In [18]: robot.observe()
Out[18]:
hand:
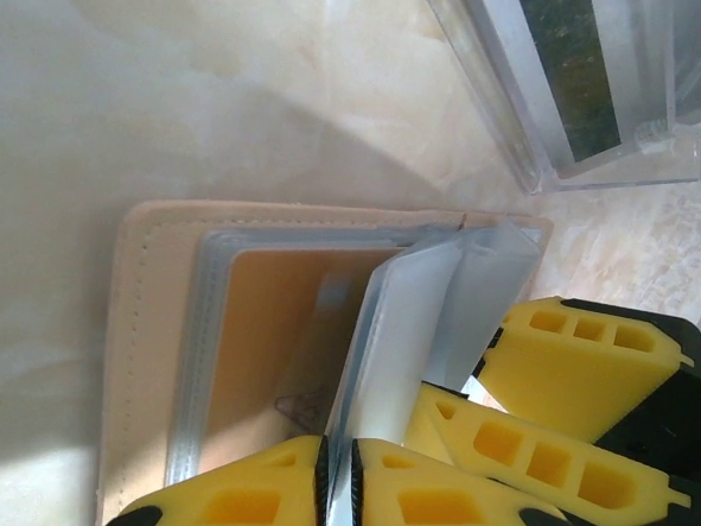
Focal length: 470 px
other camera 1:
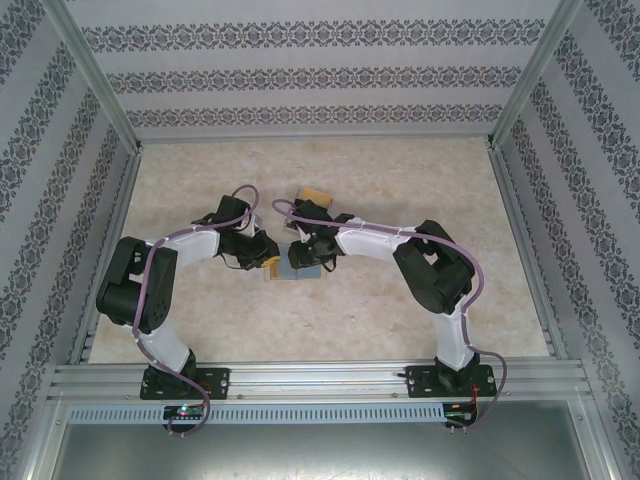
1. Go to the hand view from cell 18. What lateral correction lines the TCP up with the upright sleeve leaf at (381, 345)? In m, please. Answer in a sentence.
Compared with the fingertips, the upright sleeve leaf at (381, 345) sits off to the side by 0.008 meters to the right.
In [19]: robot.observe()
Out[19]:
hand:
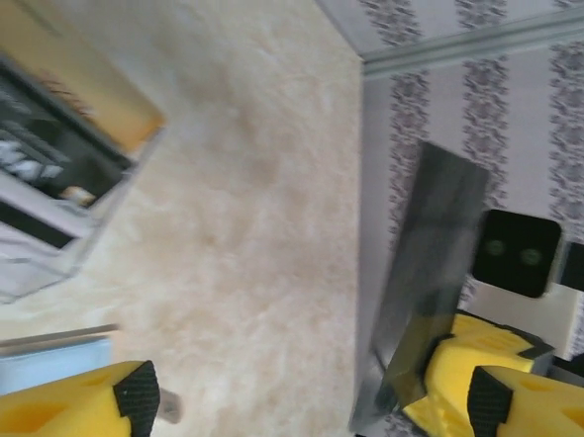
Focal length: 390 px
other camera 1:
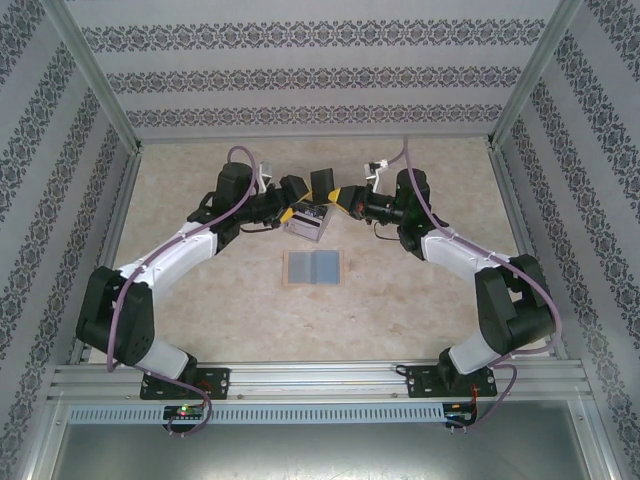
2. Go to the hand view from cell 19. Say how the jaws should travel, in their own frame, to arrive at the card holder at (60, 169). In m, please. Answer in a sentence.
Measured from the fingertips in the gripper frame, the card holder at (60, 169) lies 0.128 meters to the left, 0.019 meters up and 0.121 meters forward.
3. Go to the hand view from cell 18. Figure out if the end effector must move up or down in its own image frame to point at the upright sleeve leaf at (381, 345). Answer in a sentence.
To face the upright sleeve leaf at (381, 345) head-on, the arm should shift in its camera frame up.
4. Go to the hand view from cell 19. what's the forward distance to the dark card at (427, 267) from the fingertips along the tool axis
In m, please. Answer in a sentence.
Along where the gripper points, the separation between its tips and the dark card at (427, 267) is 0.033 meters.
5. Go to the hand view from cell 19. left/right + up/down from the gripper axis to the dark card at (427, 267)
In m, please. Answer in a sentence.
The alignment correction needed for the dark card at (427, 267) in the end effector's frame is 0.034 meters to the right and 0.013 meters up.
